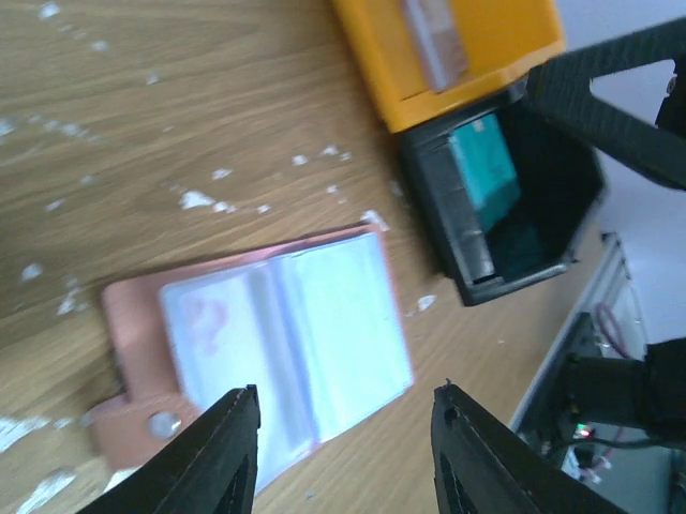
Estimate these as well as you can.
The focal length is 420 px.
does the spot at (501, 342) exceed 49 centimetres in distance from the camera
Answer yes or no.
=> no
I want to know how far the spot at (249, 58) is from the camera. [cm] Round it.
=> 22 centimetres
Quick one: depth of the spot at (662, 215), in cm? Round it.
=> 58 centimetres
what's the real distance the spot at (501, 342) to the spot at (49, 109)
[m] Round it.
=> 0.34 metres
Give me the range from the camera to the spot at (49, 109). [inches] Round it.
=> 6 inches
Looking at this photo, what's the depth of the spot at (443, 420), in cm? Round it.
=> 9 centimetres
